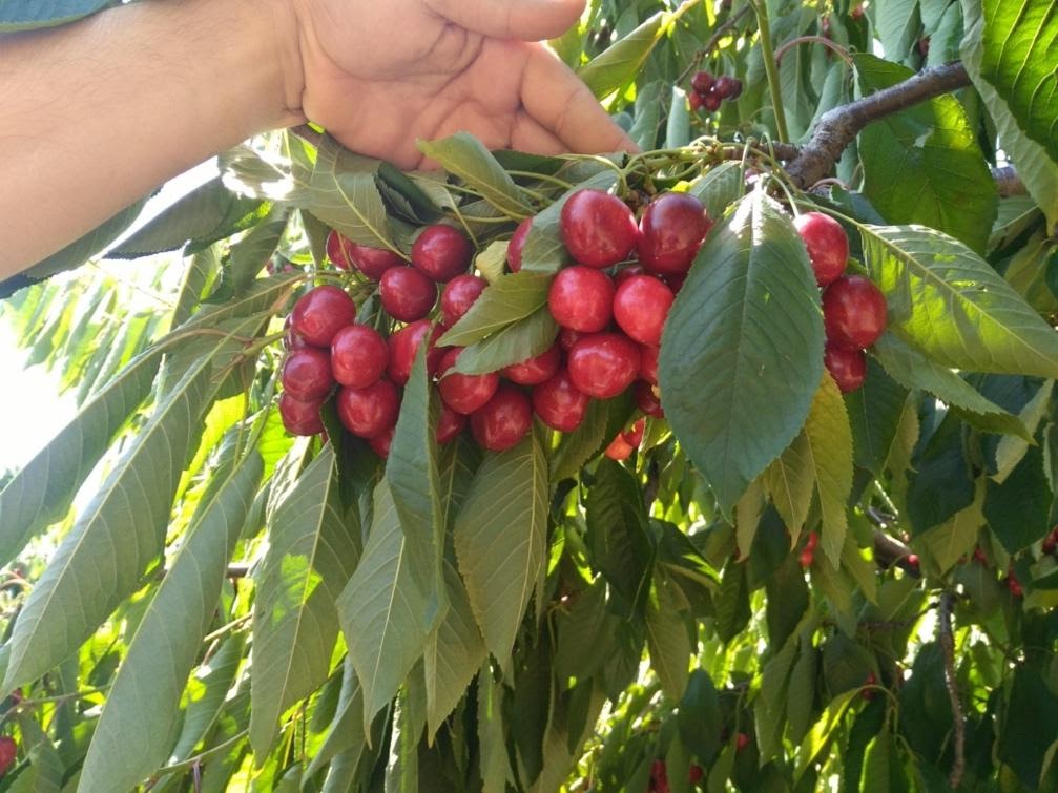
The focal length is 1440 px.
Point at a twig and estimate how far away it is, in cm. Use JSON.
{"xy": [865, 113], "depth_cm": 59.6}
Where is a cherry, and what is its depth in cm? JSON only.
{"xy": [671, 232], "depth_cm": 44.8}
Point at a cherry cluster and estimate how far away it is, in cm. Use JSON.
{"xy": [843, 301], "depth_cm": 44.3}
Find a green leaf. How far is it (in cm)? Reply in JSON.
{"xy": [743, 347], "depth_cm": 40.6}
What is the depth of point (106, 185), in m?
0.571
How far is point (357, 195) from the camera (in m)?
0.505
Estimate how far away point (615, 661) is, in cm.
73.1
